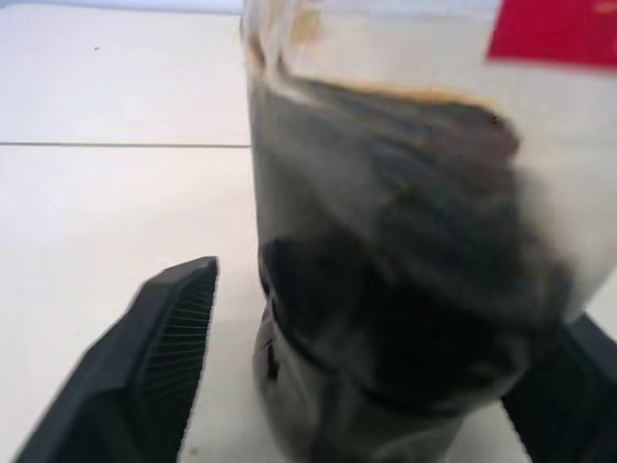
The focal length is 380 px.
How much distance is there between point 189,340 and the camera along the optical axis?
7.7cm

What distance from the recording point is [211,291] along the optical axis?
9.4 centimetres

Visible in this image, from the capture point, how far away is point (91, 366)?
5.9cm

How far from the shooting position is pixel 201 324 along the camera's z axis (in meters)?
0.085

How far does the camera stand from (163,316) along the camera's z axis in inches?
2.66
